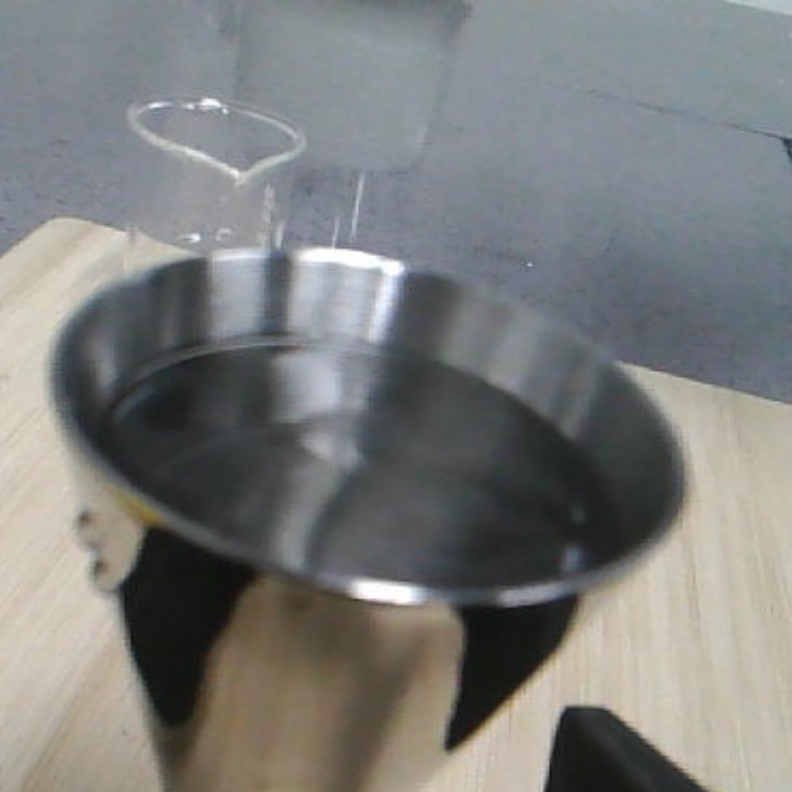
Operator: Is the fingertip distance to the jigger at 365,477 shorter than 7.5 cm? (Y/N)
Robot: Y
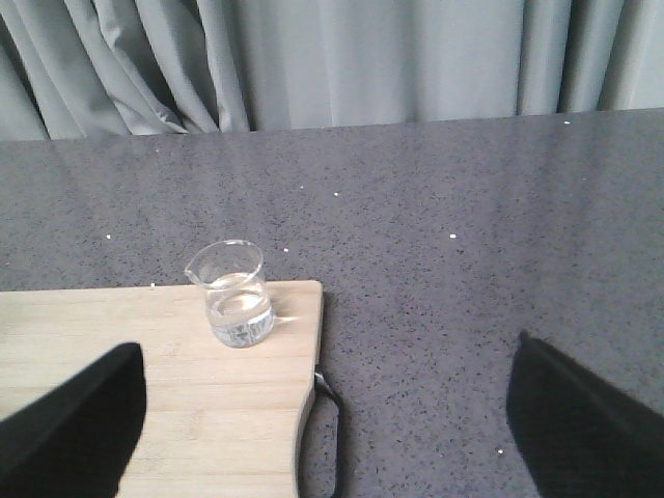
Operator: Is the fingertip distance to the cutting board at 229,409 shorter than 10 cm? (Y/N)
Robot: N
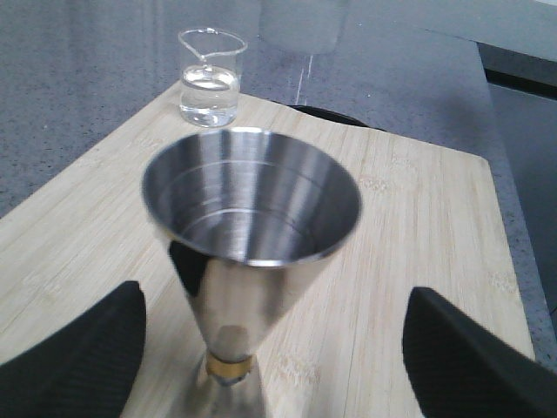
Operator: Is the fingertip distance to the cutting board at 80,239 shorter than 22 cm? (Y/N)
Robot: Y
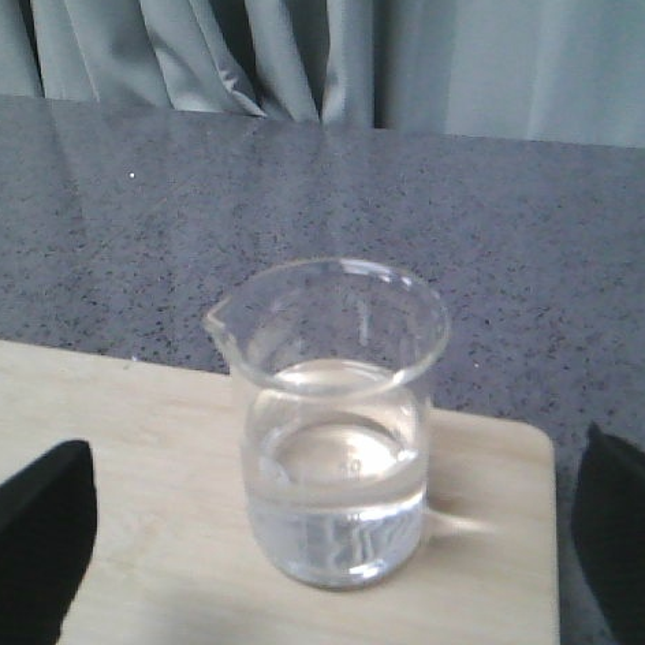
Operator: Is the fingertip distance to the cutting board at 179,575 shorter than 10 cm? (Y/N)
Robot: Y
